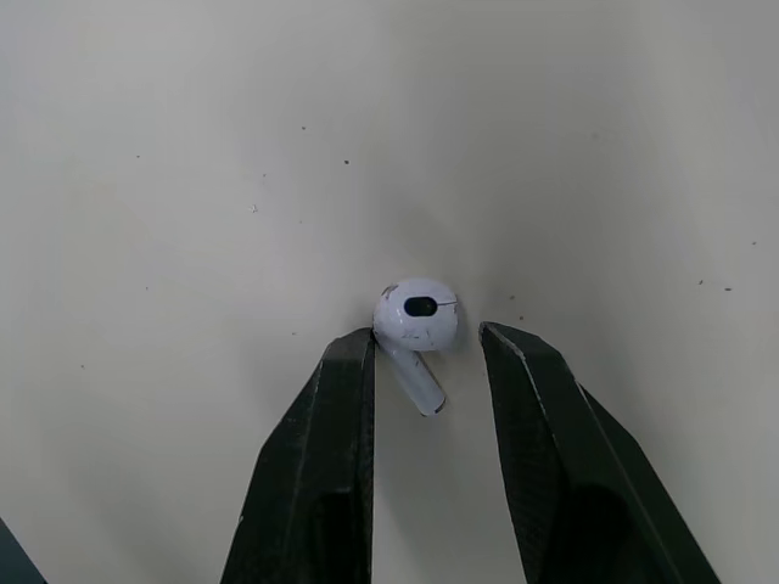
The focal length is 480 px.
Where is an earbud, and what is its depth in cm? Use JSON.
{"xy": [415, 315], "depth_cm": 9.7}
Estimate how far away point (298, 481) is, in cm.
6.1
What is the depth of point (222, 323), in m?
0.10
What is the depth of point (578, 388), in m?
0.07
